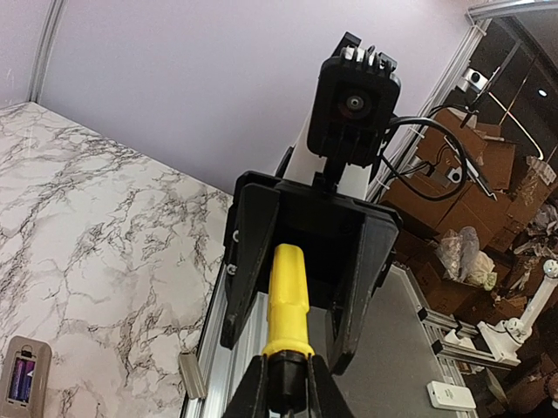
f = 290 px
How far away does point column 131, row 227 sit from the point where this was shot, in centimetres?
45.2 cm.
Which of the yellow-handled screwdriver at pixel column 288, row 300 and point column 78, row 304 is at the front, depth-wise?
The yellow-handled screwdriver at pixel column 288, row 300.
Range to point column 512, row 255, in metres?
2.433 m.
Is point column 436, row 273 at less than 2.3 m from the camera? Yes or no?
Yes.
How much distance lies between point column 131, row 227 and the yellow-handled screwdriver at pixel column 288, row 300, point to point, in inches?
16.8 in.
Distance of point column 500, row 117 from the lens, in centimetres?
214.5 cm.
